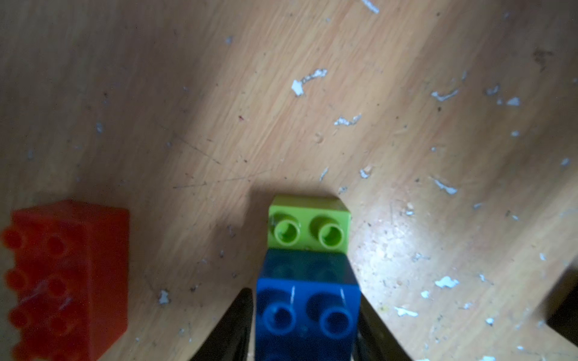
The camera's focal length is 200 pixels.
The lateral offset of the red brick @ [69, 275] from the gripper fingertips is 8.8 centimeters left.
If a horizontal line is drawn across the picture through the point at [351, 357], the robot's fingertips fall above it.
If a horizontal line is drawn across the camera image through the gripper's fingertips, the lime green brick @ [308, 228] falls above it.
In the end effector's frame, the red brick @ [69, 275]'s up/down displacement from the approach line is 2.3 centimeters up.
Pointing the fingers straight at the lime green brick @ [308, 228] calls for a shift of 0.5 centimeters right and 3.8 centimeters up.
